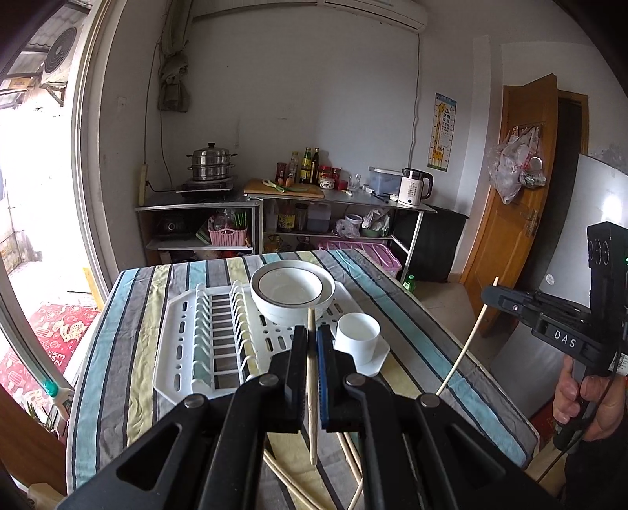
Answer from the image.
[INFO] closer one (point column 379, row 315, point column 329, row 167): Point column 379, row 315
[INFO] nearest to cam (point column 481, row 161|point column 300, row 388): Point column 300, row 388
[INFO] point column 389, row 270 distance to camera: 152 cm
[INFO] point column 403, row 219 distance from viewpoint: 173 cm
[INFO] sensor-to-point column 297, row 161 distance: 156 cm
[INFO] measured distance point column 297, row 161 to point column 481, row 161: 155 cm
